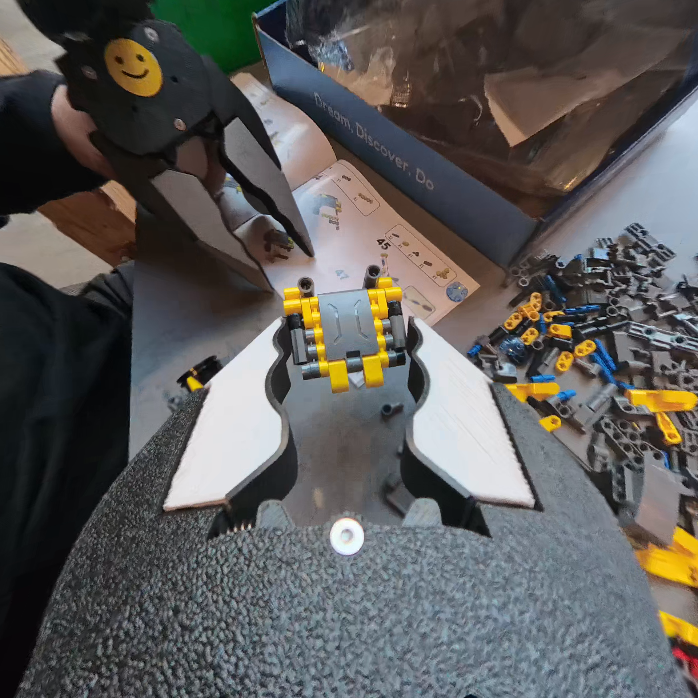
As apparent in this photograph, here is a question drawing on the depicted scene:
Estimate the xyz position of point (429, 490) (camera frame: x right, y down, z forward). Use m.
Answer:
(0.019, 0.034, 0.070)

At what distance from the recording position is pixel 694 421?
18.3cm

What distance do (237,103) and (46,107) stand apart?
12.4 centimetres

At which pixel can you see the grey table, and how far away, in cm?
[189, 321], 24.4 cm

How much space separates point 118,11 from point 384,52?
0.575 feet

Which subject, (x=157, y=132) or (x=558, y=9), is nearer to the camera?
(x=157, y=132)

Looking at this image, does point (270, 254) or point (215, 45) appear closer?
point (270, 254)

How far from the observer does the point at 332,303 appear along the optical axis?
5.37 inches

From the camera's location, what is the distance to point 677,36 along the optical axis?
0.17 metres

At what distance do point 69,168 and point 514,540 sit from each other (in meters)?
0.33

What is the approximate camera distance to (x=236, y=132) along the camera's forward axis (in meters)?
0.20

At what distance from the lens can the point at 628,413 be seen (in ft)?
0.60

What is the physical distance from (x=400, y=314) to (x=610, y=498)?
171 mm

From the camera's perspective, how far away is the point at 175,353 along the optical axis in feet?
0.77

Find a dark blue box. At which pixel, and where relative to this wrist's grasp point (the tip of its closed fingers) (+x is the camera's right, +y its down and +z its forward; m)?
(415, 181), offset (0.055, -0.124, 0.089)

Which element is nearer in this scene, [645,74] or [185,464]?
[185,464]

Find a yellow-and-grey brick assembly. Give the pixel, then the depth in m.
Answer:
(345, 336), 0.134 m

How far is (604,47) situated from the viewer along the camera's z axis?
188 mm

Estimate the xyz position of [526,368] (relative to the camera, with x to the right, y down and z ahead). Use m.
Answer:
(0.127, 0.014, 0.210)

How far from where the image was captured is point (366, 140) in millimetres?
254
